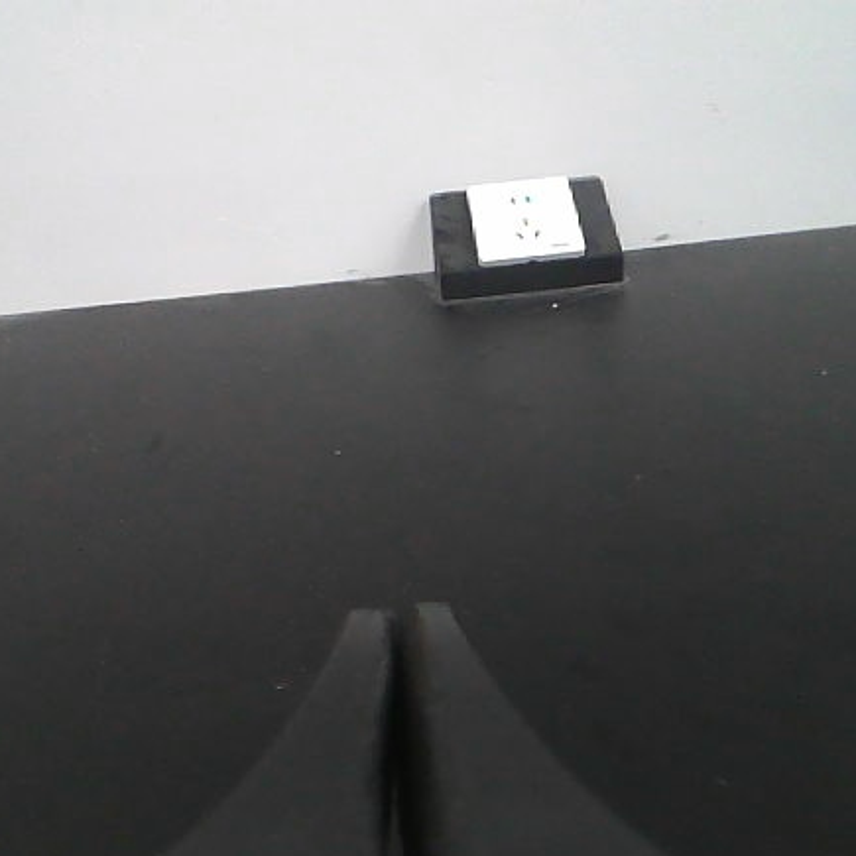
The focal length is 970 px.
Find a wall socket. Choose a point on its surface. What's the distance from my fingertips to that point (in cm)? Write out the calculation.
Where the fingertips would meet: at (400, 668), depth ≈ 12.0 cm
Wall socket: at (526, 221), depth ≈ 80.1 cm
Ahead = object depth - fingertip depth = 80.1 - 12.0 = 68.1 cm
Right of the fingertips ≈ 10.6 cm
Down from the fingertips ≈ -19.9 cm
Distance = √(ahead² + right² + down²) = √(68.1² + 10.6² + (-19.9)²) = 71.7 cm
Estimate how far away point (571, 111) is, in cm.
82.0
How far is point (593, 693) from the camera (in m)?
0.350
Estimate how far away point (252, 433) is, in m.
0.581
